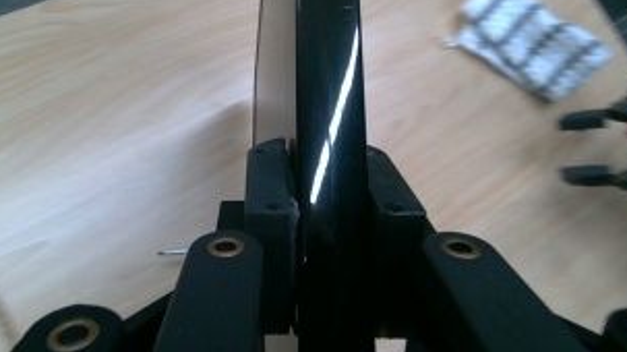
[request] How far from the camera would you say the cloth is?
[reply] It's 47.7 cm away.
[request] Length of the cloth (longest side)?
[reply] 14.9 cm.
